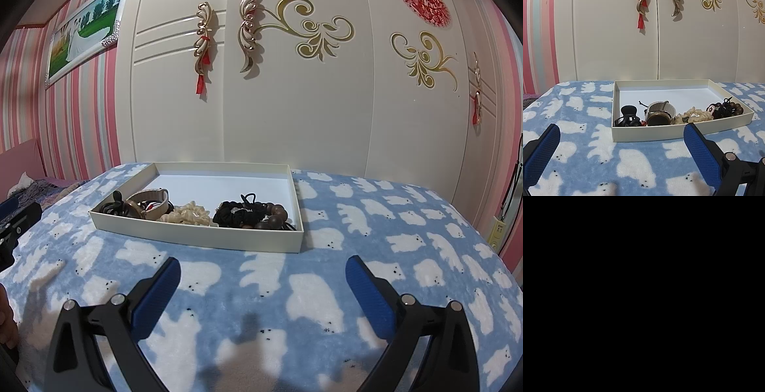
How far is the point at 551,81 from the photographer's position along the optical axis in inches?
43.06

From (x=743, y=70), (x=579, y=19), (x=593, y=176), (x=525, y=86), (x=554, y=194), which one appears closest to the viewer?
(x=554, y=194)

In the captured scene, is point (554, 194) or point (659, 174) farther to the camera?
point (659, 174)

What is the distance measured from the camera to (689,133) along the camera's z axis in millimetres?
107

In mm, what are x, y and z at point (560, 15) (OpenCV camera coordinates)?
(-307, -310, 434)

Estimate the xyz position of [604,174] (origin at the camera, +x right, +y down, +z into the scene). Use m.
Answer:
(-0.051, 0.108, 0.185)

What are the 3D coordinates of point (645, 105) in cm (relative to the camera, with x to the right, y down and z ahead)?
(0.5, 1.9, 38.4)

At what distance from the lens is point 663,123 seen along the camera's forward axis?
0.881 ft

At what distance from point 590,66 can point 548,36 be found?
30.52 inches

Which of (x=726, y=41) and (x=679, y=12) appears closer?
(x=679, y=12)

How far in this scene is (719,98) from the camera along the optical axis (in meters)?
0.43

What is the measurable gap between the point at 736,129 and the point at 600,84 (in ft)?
1.44

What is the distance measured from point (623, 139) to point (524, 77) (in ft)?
4.38

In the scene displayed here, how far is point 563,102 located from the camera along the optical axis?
36.5cm

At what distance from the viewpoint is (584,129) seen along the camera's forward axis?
27.4cm

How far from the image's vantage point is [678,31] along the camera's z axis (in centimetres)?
50.7

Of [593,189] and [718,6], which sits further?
[718,6]

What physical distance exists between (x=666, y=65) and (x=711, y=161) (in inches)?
20.04

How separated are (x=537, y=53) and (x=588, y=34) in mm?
858

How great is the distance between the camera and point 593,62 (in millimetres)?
524

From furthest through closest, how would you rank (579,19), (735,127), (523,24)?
1. (523,24)
2. (579,19)
3. (735,127)

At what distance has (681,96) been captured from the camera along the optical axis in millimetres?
440

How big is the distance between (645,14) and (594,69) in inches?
11.03
